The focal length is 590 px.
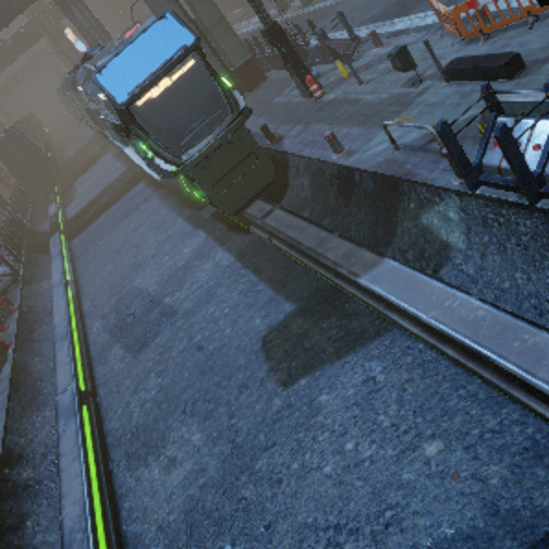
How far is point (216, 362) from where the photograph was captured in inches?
487

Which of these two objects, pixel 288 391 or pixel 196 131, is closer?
pixel 288 391

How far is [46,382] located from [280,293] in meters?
8.01

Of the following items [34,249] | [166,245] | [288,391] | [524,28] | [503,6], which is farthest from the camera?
[34,249]

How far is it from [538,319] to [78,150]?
60.3 m

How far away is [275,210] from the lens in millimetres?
14591

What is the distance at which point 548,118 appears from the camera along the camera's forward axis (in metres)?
8.40

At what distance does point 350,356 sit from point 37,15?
68247 millimetres

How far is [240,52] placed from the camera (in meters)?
23.5

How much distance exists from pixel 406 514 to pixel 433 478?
1.85ft

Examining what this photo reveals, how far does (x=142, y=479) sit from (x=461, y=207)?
737cm

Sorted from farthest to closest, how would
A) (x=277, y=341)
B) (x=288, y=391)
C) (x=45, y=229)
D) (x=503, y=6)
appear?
1. (x=45, y=229)
2. (x=503, y=6)
3. (x=277, y=341)
4. (x=288, y=391)

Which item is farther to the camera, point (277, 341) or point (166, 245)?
point (166, 245)

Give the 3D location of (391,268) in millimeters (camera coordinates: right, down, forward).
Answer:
(1851, -105, 9919)

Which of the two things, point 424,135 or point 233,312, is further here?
point 233,312

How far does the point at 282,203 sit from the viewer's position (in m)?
16.3

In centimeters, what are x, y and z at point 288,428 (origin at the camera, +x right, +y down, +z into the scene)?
(18, 248, 957)

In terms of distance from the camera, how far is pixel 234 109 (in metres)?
15.0

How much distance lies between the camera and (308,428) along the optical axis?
9306 millimetres

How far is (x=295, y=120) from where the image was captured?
17.8m

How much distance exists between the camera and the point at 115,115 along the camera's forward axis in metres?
15.9

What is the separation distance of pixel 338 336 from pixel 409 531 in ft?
13.4

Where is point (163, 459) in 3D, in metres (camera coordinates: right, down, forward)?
(-2.13, 3.48, 10.88)
